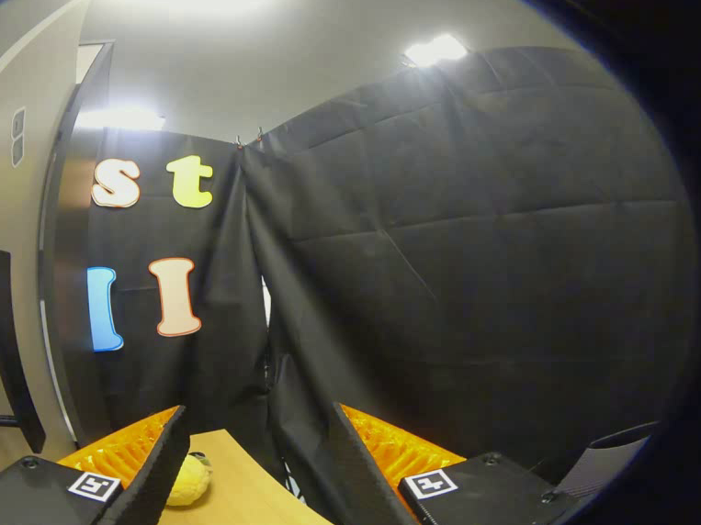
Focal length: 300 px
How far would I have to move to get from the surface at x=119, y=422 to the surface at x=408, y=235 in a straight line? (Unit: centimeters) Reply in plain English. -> The surface at x=119, y=422 and the surface at x=408, y=235 are 105.9 centimeters apart.
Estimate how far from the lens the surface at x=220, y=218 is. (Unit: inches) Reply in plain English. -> In this image, the depth of the surface at x=220, y=218 is roughly 40.3 inches.
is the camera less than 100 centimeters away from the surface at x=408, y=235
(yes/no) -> yes
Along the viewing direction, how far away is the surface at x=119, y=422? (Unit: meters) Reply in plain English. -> Looking through the camera, the surface at x=119, y=422 is about 0.570 meters away.
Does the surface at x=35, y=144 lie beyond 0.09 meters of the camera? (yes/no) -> yes
